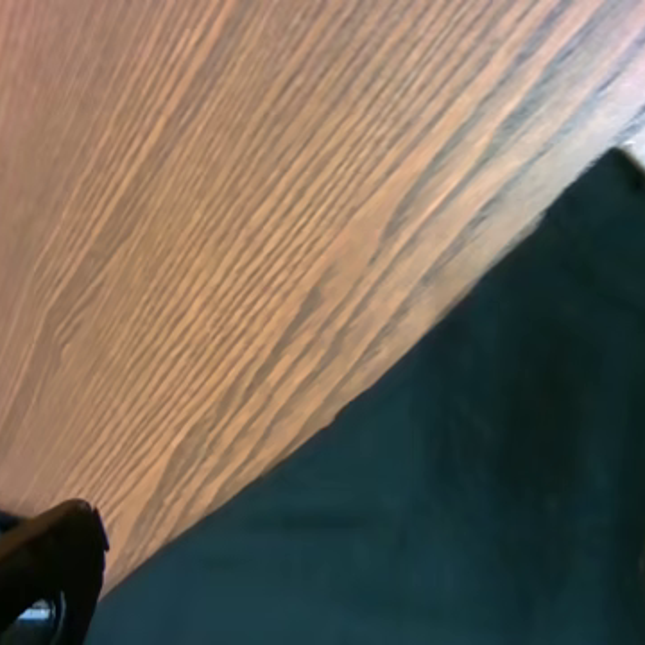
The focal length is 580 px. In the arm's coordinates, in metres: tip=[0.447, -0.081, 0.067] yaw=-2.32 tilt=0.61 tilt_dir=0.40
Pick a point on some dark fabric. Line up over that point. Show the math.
Dark fabric: at (619, 387)
Going straight down, the gripper lands at: (522, 405)
Gap right in the image ~ 0.024 m
Gap up in the image ~ 0.008 m
Image right, in the arm's axes = (cos(yaw), sin(yaw)) = (cos(-2.32), sin(-2.32)) = (-0.681, -0.732)
Image up, in the arm's axes = (-sin(yaw), cos(yaw)) = (0.732, -0.681)
Move = gap right * image right + gap up * image up = 0.024 * (-0.681, -0.732) + 0.008 * (0.732, -0.681) = (-0.010, -0.023) m
Target = tip + move = (0.447, -0.081) + (-0.010, -0.023) = (0.437, -0.104) m
Length of the move = sqrt((-0.010)**2 + (-0.023)**2) = 0.025 m
Lined up already (within 0.02 m)? 0.025 >= 0.02, so no
